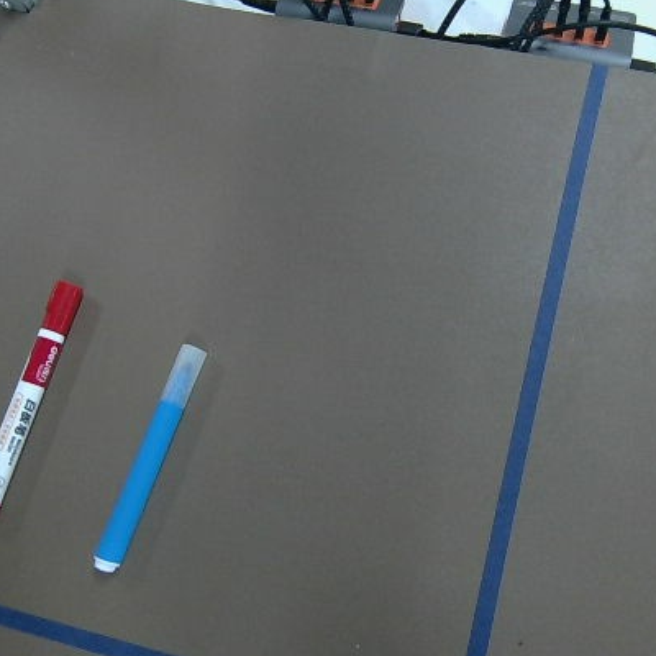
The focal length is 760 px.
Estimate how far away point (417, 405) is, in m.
0.43
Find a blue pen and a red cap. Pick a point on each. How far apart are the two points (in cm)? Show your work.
Blue pen: pixel (141, 481), depth ≈ 42.3 cm
Red cap: pixel (64, 300), depth ≈ 45.2 cm
Offset in the image plane ≈ 11.6 cm
Depth offset = 45.2 - 42.3 = 2.9 cm
Straight-line distance = √(offset in the image plane² + depth offset²) = √(11.6² + 2.9²) = 12.0 cm
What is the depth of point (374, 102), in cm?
47.5
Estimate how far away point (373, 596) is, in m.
0.41
